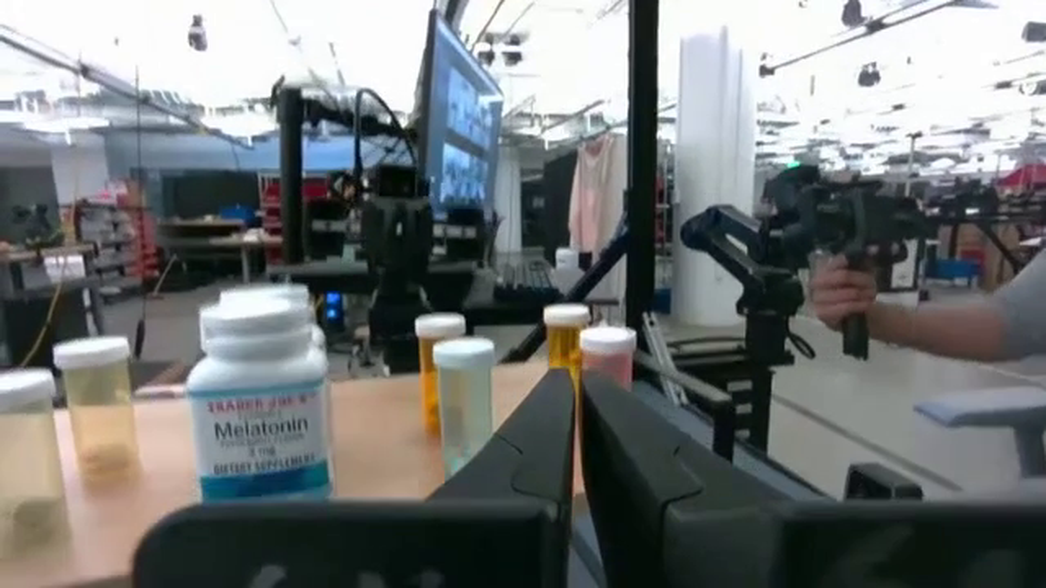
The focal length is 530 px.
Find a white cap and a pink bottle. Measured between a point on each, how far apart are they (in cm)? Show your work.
White cap: at (92, 351), depth ≈ 28.3 cm
Pink bottle: at (608, 342), depth ≈ 29.3 cm
Offset in the image plane ≈ 28.1 cm
Depth offset = 29.3 − 28.3 = 1.0 cm
Distance = √(offset in the image plane² + depth offset²) = √(28.1² + 1.0²) = 28.1 cm
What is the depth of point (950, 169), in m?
4.143
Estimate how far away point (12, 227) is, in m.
3.502
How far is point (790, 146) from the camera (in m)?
4.617
